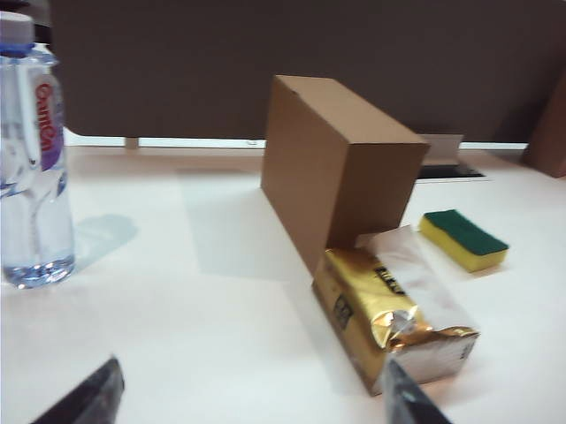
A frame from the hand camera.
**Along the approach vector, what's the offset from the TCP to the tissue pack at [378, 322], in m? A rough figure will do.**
0.19 m

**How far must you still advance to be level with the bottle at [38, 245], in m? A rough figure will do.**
0.24 m

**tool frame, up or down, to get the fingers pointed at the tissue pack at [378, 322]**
Down

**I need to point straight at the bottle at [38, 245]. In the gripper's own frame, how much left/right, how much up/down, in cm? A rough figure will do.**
Left by 22 cm / down by 13 cm

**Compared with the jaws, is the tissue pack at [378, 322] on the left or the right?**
Right

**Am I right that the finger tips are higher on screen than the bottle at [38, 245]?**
No

